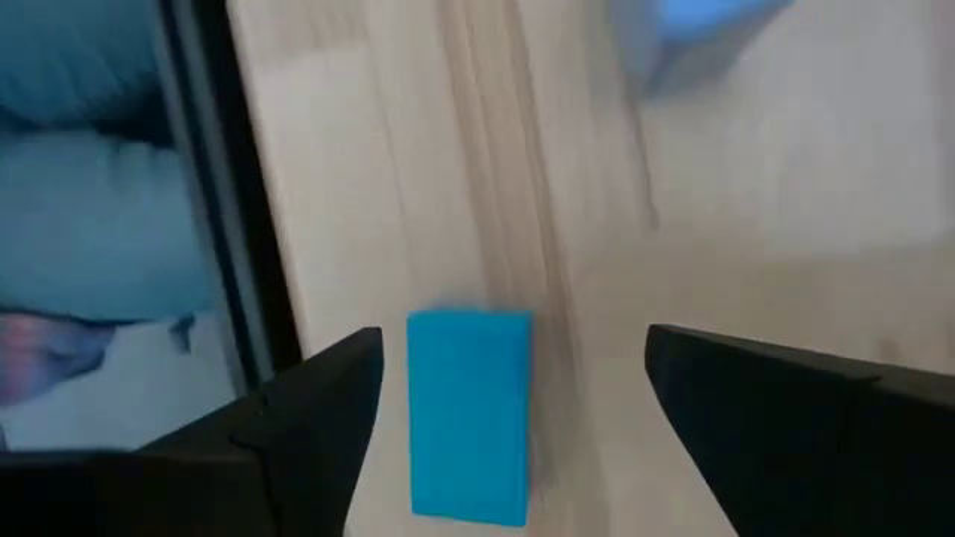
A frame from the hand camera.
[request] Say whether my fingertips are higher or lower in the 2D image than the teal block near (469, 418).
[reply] higher
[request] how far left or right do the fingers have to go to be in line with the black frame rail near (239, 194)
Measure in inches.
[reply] left: 4 inches
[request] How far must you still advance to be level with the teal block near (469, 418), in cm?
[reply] 2 centimetres
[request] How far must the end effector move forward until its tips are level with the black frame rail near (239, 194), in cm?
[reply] 7 centimetres
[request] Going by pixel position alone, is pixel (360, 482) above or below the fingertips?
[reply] below
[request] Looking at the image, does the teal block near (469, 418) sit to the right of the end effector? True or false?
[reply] false
